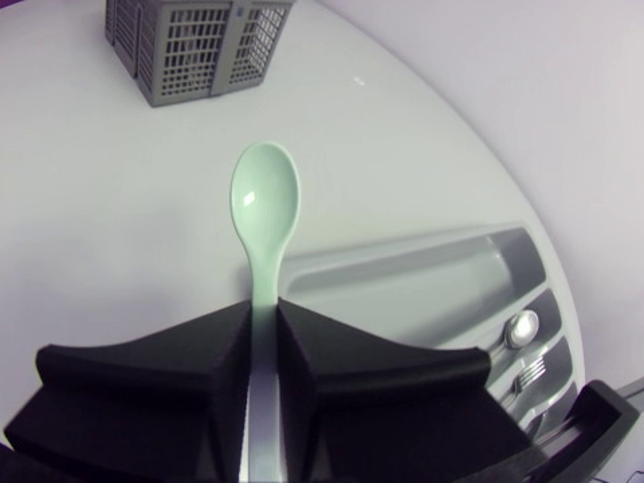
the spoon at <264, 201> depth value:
4.0 inches.
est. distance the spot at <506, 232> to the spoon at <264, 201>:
12.8 inches.
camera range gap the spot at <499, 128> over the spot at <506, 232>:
9.3 inches.
